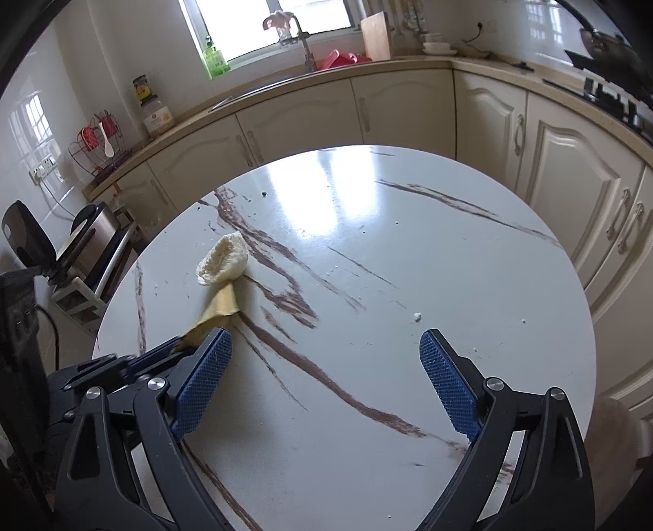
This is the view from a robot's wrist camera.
<question>Which is more close to camera, the round white bench at pixel [408, 253] or the point at [427, 65]?
A. the round white bench at pixel [408, 253] B. the point at [427, 65]</question>
<answer>A</answer>
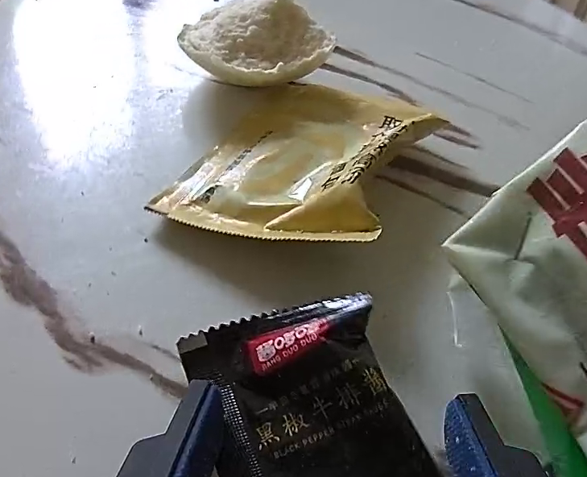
<question>Which is more close to camera, the point at [304, 290] or the point at [26, 32]?
A. the point at [304, 290] B. the point at [26, 32]</question>
<answer>A</answer>
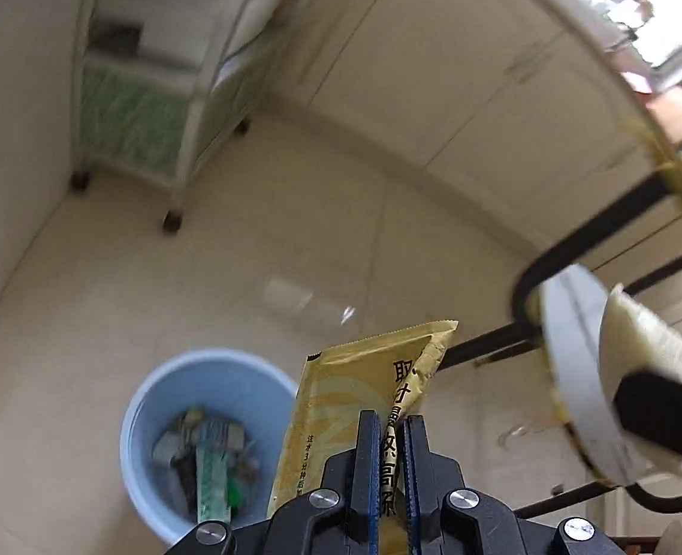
<question>Which is more close to camera, the point at [554, 179] or the blue bin at pixel [202, 440]?
A. the point at [554, 179] B. the blue bin at pixel [202, 440]</question>
<answer>B</answer>
